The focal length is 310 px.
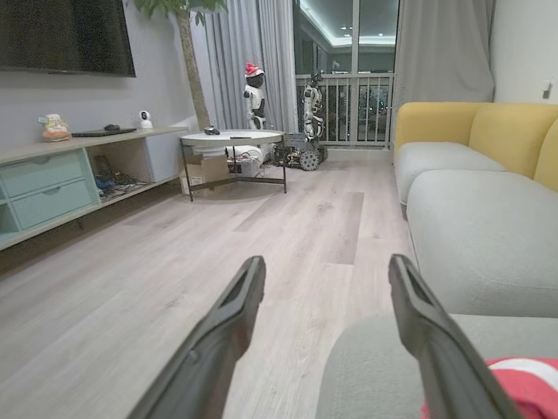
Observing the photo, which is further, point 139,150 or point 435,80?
point 435,80

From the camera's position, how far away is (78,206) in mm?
1817

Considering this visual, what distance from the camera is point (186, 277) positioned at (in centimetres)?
140.6

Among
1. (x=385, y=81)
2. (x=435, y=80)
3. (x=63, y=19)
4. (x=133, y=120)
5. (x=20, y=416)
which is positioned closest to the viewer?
(x=20, y=416)

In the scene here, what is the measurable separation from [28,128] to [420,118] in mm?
2686

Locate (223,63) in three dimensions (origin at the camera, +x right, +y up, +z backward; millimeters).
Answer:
(-601, 1621, -3617)

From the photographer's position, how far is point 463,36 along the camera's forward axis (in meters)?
2.867

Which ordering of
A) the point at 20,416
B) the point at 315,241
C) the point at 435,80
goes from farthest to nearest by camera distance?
the point at 435,80
the point at 315,241
the point at 20,416

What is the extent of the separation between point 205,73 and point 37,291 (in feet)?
8.604

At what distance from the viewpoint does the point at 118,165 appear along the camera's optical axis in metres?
2.359

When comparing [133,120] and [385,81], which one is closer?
[133,120]

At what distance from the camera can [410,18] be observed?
3.073 metres

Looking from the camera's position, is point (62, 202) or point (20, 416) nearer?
point (20, 416)

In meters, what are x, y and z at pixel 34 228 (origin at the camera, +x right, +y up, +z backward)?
(-1.141, -0.090, -1.617)

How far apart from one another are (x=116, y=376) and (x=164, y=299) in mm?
366

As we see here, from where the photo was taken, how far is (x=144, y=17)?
2.646 meters

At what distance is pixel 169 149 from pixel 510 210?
2209 mm

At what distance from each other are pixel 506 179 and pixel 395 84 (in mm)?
2442

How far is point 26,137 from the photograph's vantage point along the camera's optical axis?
6.221ft

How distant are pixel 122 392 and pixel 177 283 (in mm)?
526

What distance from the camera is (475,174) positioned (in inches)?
52.43

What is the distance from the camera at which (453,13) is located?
288.6 cm

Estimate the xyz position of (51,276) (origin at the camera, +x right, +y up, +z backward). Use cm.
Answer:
(-100.6, -30.0, -152.5)
